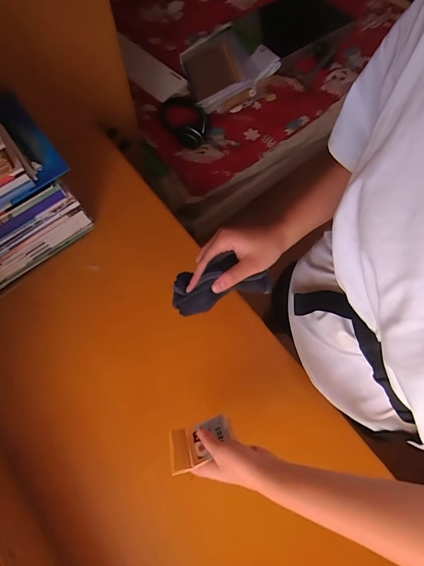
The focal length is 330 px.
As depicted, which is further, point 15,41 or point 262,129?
point 262,129

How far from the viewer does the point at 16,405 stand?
0.63 metres

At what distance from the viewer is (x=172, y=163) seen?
101.5cm

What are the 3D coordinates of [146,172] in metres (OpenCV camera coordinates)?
(-0.203, -0.343, 0.982)

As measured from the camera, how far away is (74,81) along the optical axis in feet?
2.18

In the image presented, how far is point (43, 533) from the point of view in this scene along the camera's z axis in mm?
532

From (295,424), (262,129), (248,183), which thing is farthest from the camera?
(248,183)

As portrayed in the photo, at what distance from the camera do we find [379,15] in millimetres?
1165

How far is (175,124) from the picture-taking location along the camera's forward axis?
105.2cm

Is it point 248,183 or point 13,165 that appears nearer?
point 13,165

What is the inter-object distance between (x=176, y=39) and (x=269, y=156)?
0.61 metres

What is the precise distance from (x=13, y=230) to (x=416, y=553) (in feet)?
2.08

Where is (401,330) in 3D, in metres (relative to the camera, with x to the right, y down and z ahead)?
(0.157, 0.037, 0.284)

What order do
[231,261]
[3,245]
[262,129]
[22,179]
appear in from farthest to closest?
[262,129]
[3,245]
[22,179]
[231,261]

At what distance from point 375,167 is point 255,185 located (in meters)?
0.97

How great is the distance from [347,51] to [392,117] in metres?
1.15

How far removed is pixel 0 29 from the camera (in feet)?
1.52

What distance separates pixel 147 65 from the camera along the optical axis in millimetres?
1067

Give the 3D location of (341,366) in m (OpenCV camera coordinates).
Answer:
(0.171, 0.107, 0.457)

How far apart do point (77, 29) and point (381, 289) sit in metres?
0.64

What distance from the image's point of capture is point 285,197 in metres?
1.52

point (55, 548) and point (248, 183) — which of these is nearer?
point (55, 548)

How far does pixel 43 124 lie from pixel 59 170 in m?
0.31
